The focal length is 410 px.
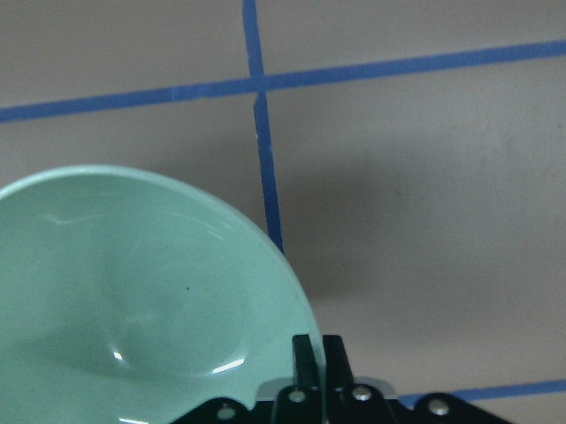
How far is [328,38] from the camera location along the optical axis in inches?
10.49

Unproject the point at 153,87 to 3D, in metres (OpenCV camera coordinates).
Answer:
(-0.087, -0.084, 0.272)

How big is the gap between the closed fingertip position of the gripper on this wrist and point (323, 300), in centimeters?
13.0

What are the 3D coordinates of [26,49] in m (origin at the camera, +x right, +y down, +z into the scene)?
(-0.172, -0.110, 0.272)

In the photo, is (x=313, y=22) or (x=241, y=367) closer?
(x=241, y=367)

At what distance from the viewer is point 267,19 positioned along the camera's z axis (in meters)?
0.266

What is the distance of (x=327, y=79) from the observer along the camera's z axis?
0.883ft

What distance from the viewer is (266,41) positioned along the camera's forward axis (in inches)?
10.54

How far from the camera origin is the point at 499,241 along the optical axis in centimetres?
28.1

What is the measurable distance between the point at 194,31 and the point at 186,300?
174 mm

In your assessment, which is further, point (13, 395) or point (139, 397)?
point (139, 397)

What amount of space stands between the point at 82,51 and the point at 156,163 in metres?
0.087

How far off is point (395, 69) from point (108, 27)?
19.0 cm

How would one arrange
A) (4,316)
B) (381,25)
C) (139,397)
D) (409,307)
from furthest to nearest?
1. (409,307)
2. (381,25)
3. (139,397)
4. (4,316)

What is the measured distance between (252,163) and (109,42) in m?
0.123

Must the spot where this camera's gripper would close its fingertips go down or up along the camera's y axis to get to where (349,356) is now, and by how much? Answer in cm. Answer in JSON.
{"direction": "down", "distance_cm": 4.5}

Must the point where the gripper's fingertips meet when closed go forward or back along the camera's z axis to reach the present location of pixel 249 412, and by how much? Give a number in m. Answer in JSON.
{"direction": "back", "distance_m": 0.051}

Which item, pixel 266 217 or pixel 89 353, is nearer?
pixel 89 353

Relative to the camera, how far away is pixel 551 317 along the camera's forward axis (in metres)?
0.288

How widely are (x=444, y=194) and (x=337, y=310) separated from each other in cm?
10.9

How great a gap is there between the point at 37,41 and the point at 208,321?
21.9cm

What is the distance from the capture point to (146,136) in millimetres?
277

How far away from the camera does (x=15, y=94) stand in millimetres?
274

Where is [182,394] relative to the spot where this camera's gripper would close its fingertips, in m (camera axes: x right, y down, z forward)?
(-0.064, 0.034, 0.047)

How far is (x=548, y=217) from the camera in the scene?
0.913 feet

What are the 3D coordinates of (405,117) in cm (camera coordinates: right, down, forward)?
(8.0, -6.4, 27.2)

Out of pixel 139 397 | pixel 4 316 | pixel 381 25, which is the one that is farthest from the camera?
pixel 381 25
